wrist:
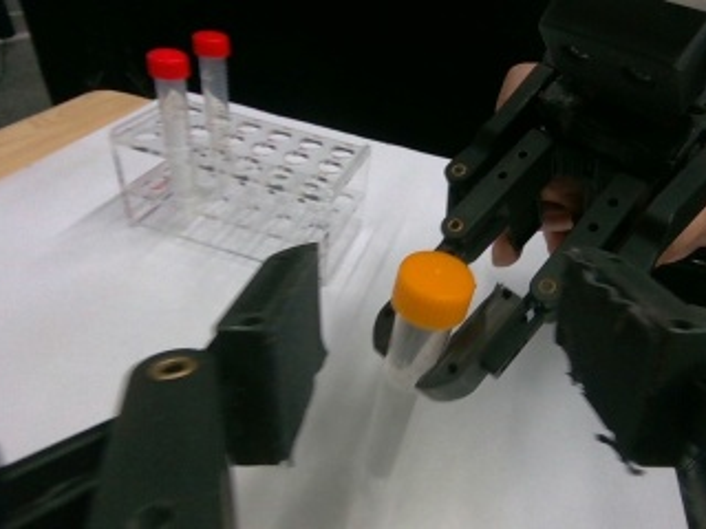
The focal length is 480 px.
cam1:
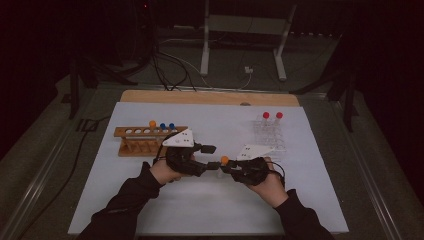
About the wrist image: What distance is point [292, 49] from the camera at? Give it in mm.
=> 1016
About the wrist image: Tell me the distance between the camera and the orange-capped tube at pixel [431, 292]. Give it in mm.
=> 119
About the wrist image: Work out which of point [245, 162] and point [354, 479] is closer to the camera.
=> point [354, 479]
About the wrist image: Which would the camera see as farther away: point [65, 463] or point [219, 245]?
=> point [219, 245]
